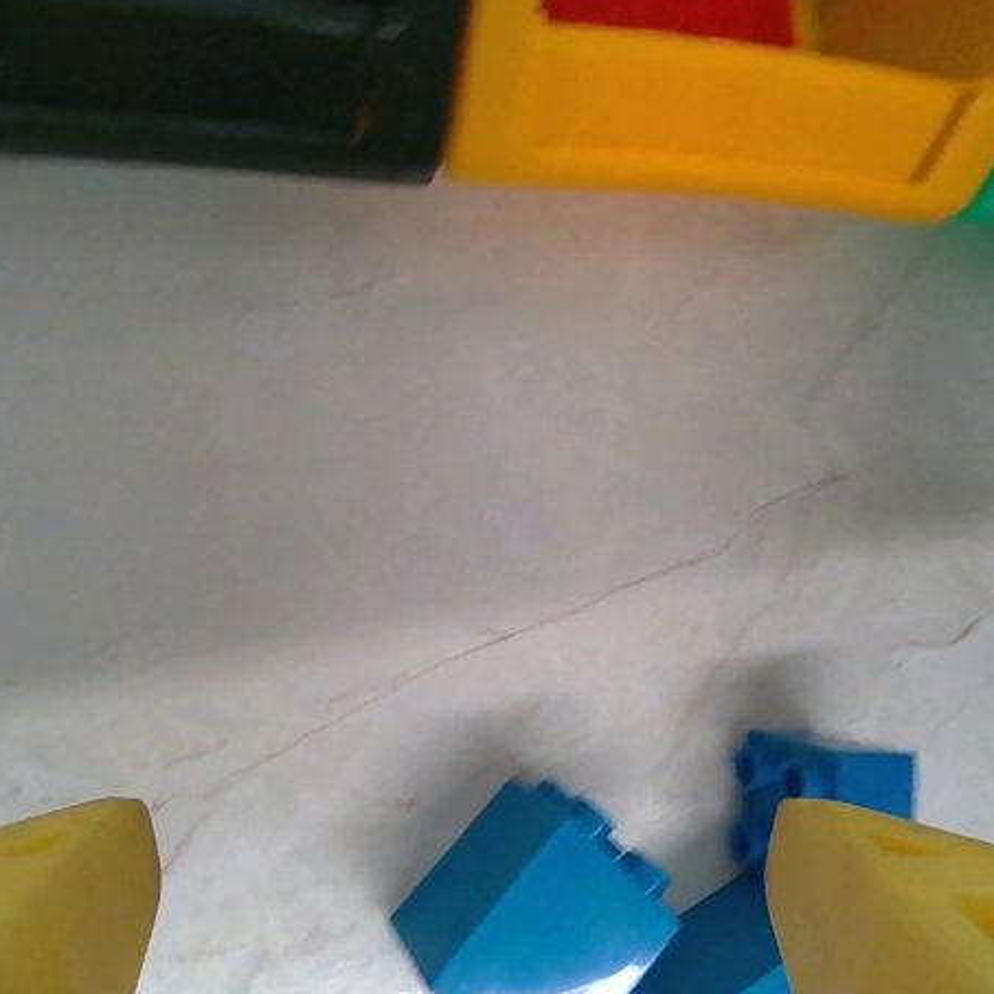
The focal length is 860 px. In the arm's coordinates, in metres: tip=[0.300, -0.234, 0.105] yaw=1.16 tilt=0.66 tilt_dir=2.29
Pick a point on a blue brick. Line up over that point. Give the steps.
Blue brick: pixel (716, 990)
Spot straight below the gripper: (329, 753)
Error right in the picture ~ 0.069 m
Error up in the picture ~ -0.044 m
Picture right, in the arm's axes = (cos(yaw), sin(yaw)) = (cos(1.16), sin(1.16)) = (0.399, 0.917)
Picture up, in the arm's axes = (-sin(yaw), cos(yaw)) = (-0.917, 0.399)
Move = error right * picture right + error up * picture up = 0.069 * (0.399, 0.917) + (-0.044) * (-0.917, 0.399) = (0.068, 0.046) m
New position = tip + move = (0.300, -0.234) + (0.068, 0.046) = (0.368, -0.188) m
Length of the move = sqrt(0.068**2 + 0.046**2) = 0.082 m
Already lined up (within 0.02 m)? 0.082 >= 0.02, so no
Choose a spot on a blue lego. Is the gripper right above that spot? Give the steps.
Blue lego: pixel (540, 920)
Spot straight below the gripper: (329, 753)
Error right in the picture ~ 0.031 m
Error up in the picture ~ -0.026 m
Picture right, in the arm's axes = (cos(yaw), sin(yaw)) = (cos(1.16), sin(1.16)) = (0.399, 0.917)
Picture up, in the arm's axes = (-sin(yaw), cos(yaw)) = (-0.917, 0.399)
Move = error right * picture right + error up * picture up = 0.031 * (0.399, 0.917) + (-0.026) * (-0.917, 0.399) = (0.036, 0.018) m
New position = tip + move = (0.300, -0.234) + (0.036, 0.018) = (0.336, -0.216) m
Length of the move = sqrt(0.036**2 + 0.018**2) = 0.040 m
Lined up (within 0.02 m)? 0.040 >= 0.02, so no
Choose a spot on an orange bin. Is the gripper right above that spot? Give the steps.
Orange bin: pixel (887, 119)
Spot straight below the gripper: (329, 753)
Error right in the picture ~ 0.102 m
Error up in the picture ~ 0.125 m
Picture right, in the arm's axes = (cos(yaw), sin(yaw)) = (cos(1.16), sin(1.16)) = (0.399, 0.917)
Picture up, in the arm's axes = (-sin(yaw), cos(yaw)) = (-0.917, 0.399)
Move = error right * picture right + error up * picture up = 0.102 * (0.399, 0.917) + 0.125 * (-0.917, 0.399) = (-0.074, 0.143) m
New position = tip + move = (0.300, -0.234) + (-0.074, 0.143) = (0.226, -0.091) m
Length of the move = sqrt((-0.074)**2 + 0.143**2) = 0.161 m
Lined up (within 0.02 m)? 0.161 >= 0.02, so no
